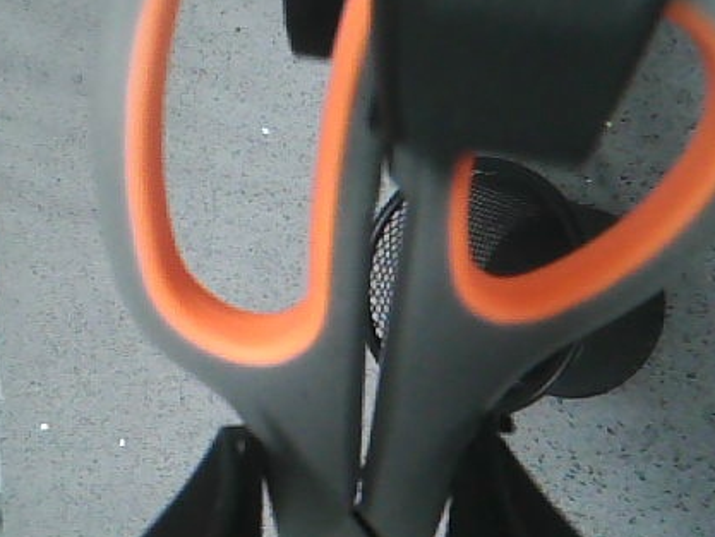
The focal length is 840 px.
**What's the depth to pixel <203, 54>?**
Approximately 50.9 cm

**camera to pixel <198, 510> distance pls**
Approximately 9.0 cm

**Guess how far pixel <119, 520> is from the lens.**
Approximately 50.5 cm

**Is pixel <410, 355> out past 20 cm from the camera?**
No

